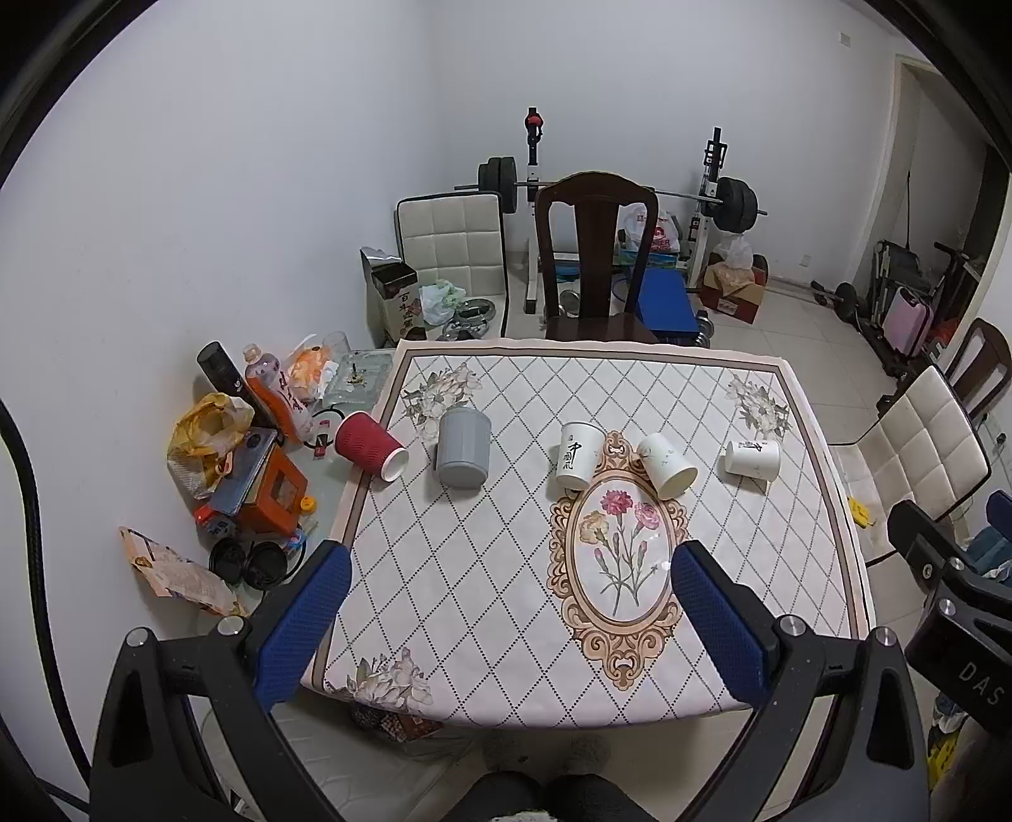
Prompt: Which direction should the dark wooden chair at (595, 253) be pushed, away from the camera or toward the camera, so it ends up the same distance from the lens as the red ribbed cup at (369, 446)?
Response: Toward the camera.

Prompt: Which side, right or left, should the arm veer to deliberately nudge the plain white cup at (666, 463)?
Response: Right.

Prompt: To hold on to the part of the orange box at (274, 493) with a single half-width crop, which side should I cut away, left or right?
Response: Right.

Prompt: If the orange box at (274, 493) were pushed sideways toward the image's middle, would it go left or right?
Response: Right.

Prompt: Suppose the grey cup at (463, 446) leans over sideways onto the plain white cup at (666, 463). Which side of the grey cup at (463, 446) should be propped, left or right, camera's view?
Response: Right.

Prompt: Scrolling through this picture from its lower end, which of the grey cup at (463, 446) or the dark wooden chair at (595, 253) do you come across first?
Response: The grey cup.

